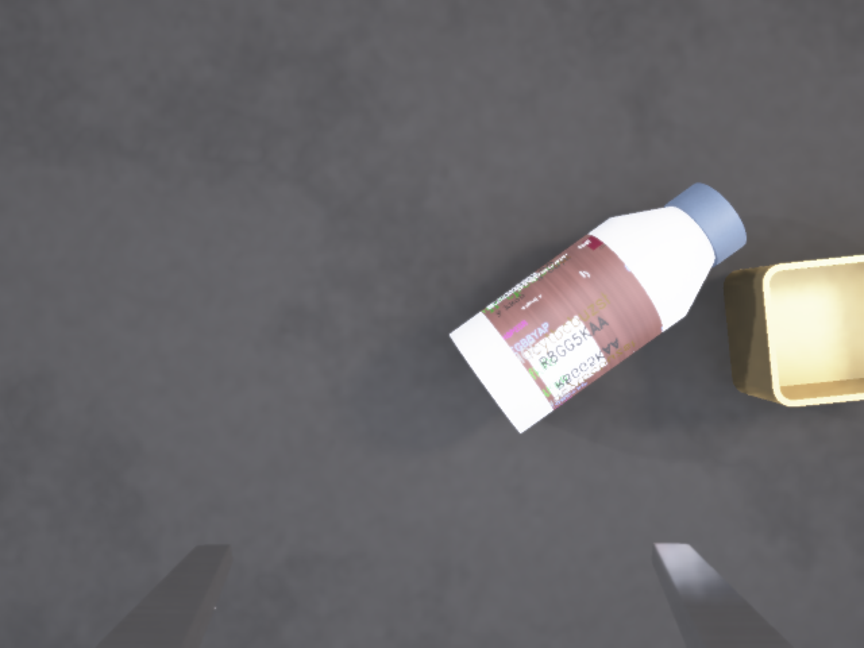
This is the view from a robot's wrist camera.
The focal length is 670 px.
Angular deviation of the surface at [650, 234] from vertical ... 52°
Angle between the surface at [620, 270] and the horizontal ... 17°
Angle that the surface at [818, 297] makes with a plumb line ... 90°
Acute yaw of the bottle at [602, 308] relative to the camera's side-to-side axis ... 36°
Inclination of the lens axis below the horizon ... 88°
